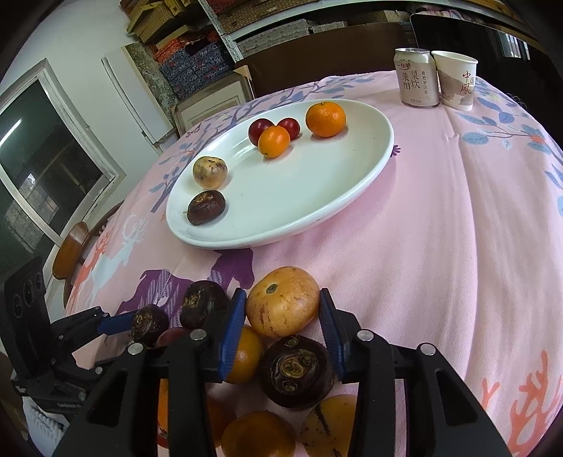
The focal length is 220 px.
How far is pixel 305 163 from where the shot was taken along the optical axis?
21.7 cm

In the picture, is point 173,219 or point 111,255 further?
point 111,255

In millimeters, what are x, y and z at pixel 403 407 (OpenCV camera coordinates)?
(62, 86, 73)

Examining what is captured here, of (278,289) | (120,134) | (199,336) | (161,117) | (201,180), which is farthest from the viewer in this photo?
(161,117)

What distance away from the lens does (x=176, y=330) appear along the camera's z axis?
0.122 m

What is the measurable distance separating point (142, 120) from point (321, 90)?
1319mm

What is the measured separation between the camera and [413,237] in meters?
0.128

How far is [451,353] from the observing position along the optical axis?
77 mm

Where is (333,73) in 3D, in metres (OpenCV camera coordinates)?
(0.241, -0.792, 0.787)

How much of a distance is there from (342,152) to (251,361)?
7.93 inches

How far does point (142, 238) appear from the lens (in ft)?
0.924

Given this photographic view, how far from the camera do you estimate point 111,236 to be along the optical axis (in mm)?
329

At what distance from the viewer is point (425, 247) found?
0.121m

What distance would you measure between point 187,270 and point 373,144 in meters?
0.217

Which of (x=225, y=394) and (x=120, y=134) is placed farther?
(x=120, y=134)

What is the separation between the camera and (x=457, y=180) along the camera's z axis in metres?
0.135

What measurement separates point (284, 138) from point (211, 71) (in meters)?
1.302

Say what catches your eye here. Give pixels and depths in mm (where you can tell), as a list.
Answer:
- white plate [355, 182]
- dark wrinkled fruit [205, 212]: 196 mm
- tan speckled fruit [283, 300]: 105 mm
- paper cup [455, 81]
- orange [326, 118]: 208 mm
- pale speckled fruit [210, 172]: 228 mm
